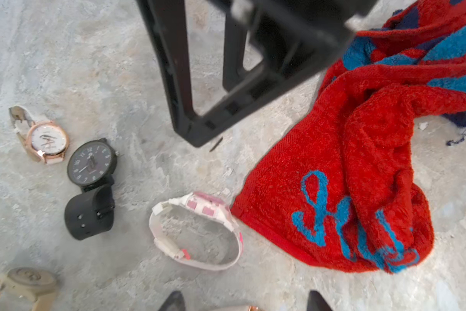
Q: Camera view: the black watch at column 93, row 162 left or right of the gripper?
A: Left
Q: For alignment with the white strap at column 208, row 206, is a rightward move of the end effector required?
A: No
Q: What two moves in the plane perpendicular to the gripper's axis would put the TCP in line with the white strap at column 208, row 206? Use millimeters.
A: Left 27 millimeters, then down 31 millimeters
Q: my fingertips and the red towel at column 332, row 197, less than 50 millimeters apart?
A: No
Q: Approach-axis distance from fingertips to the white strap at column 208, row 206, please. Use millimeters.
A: Roughly 92 millimeters
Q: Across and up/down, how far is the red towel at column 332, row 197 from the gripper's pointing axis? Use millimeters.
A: Right 64 millimeters, then down 26 millimeters
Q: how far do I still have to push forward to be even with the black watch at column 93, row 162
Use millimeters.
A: Roughly 130 millimeters
